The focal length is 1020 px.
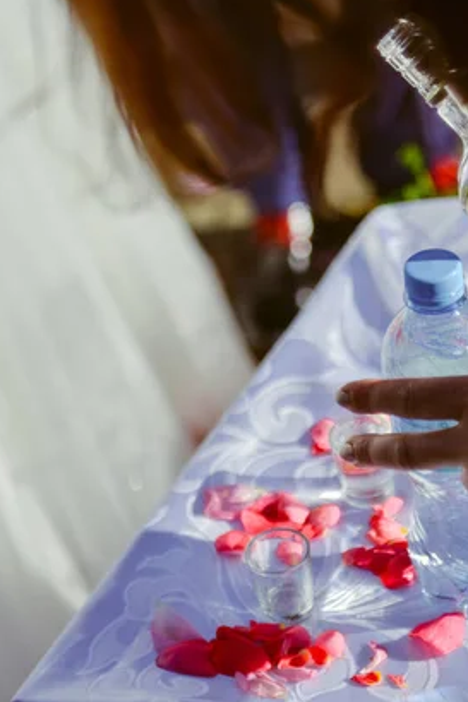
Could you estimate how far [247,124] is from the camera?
48cm

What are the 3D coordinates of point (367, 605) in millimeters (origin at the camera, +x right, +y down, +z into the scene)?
(112, 212, 854)

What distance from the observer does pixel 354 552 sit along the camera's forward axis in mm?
909

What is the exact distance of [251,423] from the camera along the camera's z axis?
1.11 meters

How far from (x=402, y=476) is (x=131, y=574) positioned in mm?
279

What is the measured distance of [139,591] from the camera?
89 cm

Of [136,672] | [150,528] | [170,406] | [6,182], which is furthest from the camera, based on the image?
[170,406]

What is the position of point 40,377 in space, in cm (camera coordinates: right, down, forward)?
(-30, 4, 157)

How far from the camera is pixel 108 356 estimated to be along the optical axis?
1678 millimetres

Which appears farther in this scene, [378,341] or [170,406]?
[170,406]

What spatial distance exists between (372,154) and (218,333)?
538 mm

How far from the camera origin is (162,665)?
31.7 inches

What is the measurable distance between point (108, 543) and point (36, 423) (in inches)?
9.6

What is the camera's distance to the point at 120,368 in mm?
1697

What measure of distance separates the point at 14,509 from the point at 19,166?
50cm

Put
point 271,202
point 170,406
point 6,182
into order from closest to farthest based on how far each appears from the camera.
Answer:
point 6,182, point 170,406, point 271,202

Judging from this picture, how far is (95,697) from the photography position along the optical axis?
78 centimetres

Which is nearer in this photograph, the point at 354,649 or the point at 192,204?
the point at 354,649

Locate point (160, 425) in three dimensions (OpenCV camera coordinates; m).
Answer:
(-0.13, 0.13, 1.77)

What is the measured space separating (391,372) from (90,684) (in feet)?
1.40

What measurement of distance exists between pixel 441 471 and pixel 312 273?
163 cm

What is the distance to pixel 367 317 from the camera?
4.15 ft

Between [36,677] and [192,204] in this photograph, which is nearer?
[36,677]
